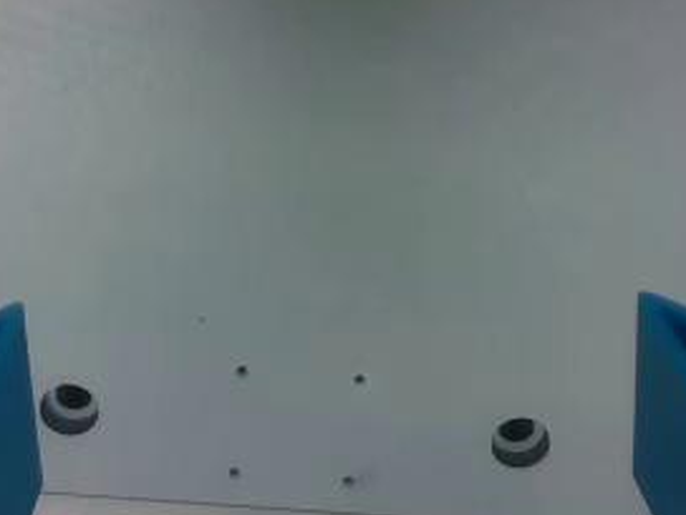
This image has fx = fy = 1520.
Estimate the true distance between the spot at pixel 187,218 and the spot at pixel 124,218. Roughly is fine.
2 centimetres
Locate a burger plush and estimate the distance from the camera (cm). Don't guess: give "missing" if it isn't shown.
missing
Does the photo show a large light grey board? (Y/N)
Y
